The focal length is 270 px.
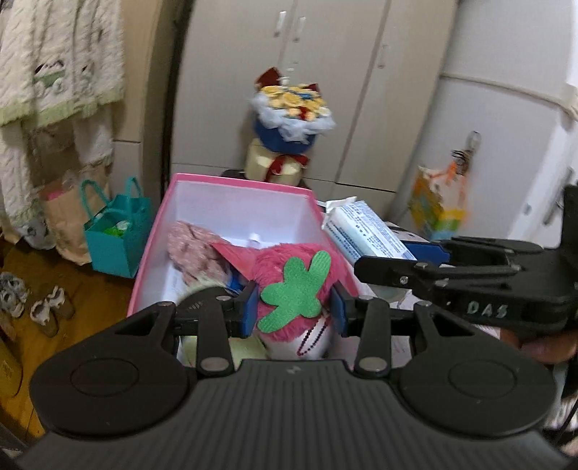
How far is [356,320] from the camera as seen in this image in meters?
0.103

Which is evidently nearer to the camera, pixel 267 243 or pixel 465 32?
pixel 267 243

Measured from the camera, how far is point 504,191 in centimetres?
67.5

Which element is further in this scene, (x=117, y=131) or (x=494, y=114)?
(x=117, y=131)

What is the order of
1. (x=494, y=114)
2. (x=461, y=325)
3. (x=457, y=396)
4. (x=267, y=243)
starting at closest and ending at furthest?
(x=457, y=396) < (x=461, y=325) < (x=267, y=243) < (x=494, y=114)

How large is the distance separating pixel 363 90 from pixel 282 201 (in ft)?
2.674

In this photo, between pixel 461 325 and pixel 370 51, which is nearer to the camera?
pixel 461 325

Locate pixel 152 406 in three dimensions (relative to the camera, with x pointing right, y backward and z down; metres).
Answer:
(-0.030, -0.042, 0.039)

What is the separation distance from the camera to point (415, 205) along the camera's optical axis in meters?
1.019

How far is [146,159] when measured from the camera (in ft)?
3.583

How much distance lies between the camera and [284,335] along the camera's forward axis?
13.6 centimetres

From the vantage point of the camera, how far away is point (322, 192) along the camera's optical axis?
1.222 m

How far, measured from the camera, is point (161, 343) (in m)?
0.066

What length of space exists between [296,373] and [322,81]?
1055mm

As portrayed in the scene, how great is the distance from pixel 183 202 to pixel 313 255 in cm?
29.6

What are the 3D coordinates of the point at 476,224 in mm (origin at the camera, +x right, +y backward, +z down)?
(649, -788, 5)

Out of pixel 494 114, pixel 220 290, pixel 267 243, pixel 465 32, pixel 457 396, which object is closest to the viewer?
pixel 457 396

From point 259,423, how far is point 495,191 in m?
0.973

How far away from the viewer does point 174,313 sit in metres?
0.090

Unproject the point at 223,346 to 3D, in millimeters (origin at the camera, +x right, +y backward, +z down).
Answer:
(-19, -67, 34)

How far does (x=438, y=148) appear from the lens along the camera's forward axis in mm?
1036

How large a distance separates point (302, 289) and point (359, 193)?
1182mm

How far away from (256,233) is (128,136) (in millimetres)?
944
